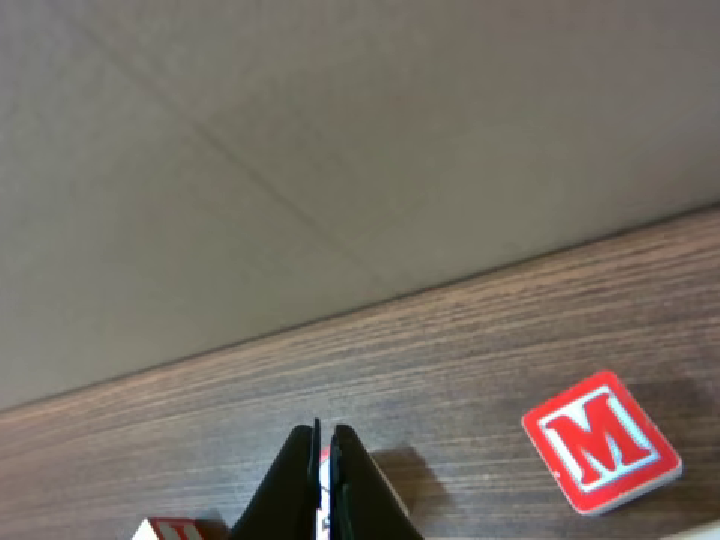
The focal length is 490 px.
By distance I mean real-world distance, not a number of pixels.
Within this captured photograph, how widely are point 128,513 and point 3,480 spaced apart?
152mm

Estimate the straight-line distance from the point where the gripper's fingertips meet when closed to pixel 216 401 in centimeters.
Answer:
18.3

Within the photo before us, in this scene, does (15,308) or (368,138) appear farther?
(15,308)

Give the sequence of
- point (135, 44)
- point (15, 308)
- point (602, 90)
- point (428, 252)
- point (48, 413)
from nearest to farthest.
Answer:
point (135, 44), point (602, 90), point (428, 252), point (15, 308), point (48, 413)

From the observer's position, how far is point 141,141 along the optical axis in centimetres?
13.7

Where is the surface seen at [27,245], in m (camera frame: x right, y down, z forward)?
(-0.129, -0.010, 0.178)

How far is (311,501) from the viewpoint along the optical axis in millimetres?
65

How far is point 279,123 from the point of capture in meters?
0.14

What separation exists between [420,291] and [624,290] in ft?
0.27

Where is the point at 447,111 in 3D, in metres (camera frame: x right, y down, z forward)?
(0.024, -0.043, 0.135)

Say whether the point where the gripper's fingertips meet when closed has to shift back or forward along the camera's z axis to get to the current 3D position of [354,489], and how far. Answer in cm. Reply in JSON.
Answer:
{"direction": "back", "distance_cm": 2.8}

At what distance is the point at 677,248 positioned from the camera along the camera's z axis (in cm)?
18.0

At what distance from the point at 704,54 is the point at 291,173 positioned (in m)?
0.11

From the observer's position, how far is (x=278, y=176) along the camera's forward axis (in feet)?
0.50

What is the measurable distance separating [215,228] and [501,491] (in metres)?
0.14

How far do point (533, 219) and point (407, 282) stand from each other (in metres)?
0.06

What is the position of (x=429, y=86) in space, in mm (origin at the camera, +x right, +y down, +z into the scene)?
(18, -48, 127)

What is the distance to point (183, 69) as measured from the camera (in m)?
0.12

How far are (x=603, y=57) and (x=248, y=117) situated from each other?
0.09 metres

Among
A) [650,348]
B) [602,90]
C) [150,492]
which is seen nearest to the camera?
[602,90]

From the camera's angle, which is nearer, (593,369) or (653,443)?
(653,443)

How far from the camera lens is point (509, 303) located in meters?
0.20

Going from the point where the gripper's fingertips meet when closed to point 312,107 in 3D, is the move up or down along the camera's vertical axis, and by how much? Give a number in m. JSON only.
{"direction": "up", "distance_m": 0.079}

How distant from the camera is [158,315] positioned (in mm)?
239

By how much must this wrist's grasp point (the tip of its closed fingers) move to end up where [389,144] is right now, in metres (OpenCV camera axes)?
(0.016, -0.072, 0.050)

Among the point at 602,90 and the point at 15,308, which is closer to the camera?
the point at 602,90

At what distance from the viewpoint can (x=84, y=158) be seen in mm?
141
